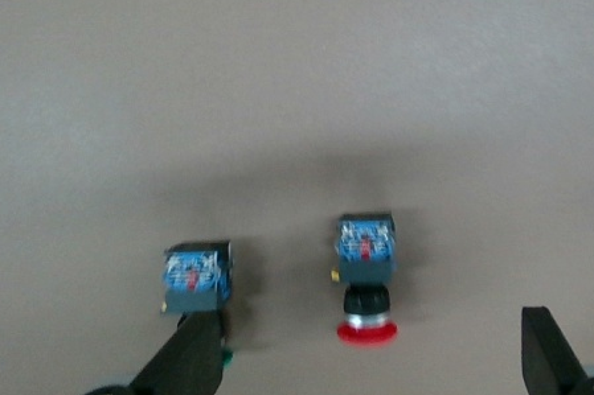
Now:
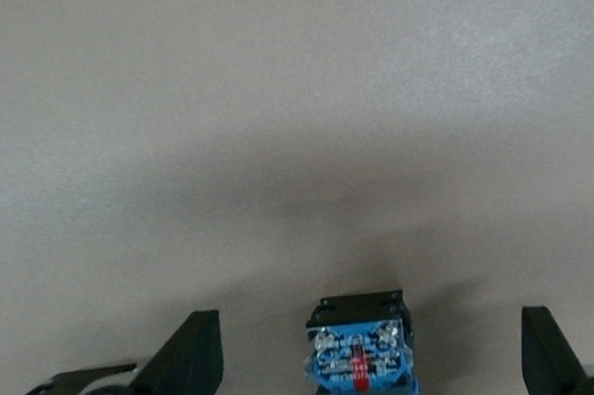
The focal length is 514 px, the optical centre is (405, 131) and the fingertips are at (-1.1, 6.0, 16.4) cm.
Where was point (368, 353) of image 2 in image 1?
[370, 239]
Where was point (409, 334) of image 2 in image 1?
[394, 234]
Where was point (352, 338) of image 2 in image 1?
[362, 230]
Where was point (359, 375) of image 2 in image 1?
[364, 251]
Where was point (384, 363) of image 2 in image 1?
[378, 245]
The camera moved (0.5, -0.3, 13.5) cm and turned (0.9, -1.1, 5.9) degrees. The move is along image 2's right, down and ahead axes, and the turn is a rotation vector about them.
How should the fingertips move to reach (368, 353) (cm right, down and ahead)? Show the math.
Match in image 1: (370, 239)
Lens distortion: small
Corrected for the turn = (370, 239) rotated by (-0.9, 1.1, -5.9) degrees = (392, 250)
Disparity in y = 250 - 353 = -103 px
Pixels from centre = 250 - 131 = 119 px
Depth = (focal length · move down - pixels from centre · move ahead) / disparity = (514 · (-0.3) - 119 · 13.5) / (-103) = (-154.2 - 1606.5) / (-103) = -1760.7 / (-103) = 17.1 cm
Right of the camera = (x - centre x) · depth / focal length = (368 - 405) · 17.1 / 514 = -1.2 cm
Down from the camera = (y - centre y) · depth / focal length = (353 - 131) · 17.1 / 514 = 7.4 cm
Offset = (right, down, depth) - fingertips = (-1.2, 7.4, 17.1) - (-1.1, 6.0, 16.4) = (-0.1, 1.4, 0.7) cm
Between the fingers? maybe
